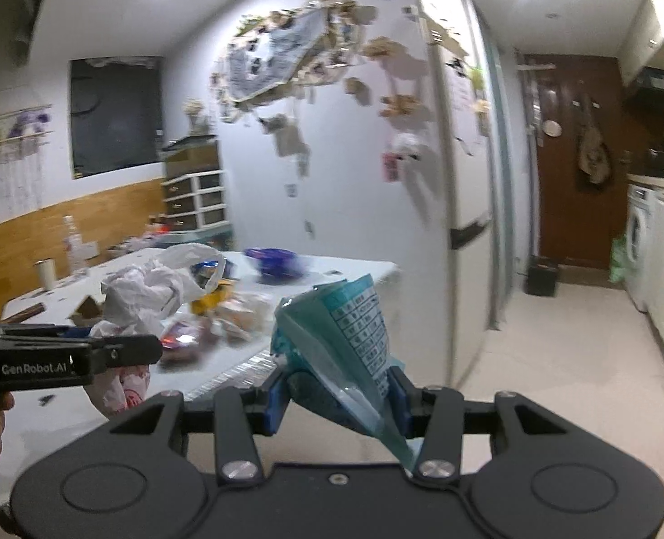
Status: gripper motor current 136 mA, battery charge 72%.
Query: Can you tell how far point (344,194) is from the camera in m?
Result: ~1.26 metres
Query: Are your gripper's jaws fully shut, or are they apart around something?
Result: They are apart, with a teal plastic package held between them.
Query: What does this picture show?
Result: It shows a black gripper holding a teal plastic package in a home, with a cluttered white table behind it and a hallway leading to a brown door.
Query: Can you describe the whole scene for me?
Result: You are in a home with a white table covered in plastic bags and packages, and your gripper holds a teal package in front of it. Behind the table is a pale wall with hanging decorations, and a small drawer unit stands on the left. On the right, a light-floored passage leads past a white washing machine to a brown door with a bag hanging on it.
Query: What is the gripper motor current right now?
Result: The gripper motor current is 136 mA.
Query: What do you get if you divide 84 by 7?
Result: 84 divided by 7 is 12.
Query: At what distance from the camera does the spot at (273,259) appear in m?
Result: ~0.60 metres
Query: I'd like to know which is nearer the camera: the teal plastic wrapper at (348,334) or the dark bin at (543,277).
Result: the teal plastic wrapper
